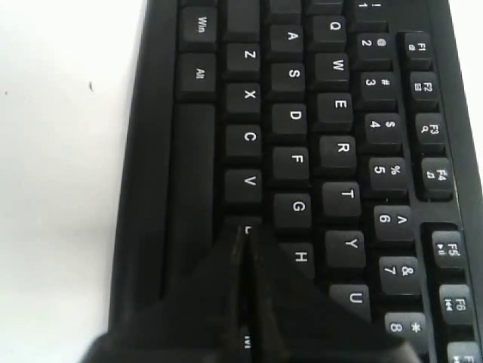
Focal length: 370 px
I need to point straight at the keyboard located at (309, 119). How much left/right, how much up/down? Translate 2.8 centimetres right and 3.8 centimetres up.
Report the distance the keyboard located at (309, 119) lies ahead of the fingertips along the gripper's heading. Roughly 5.2 centimetres.
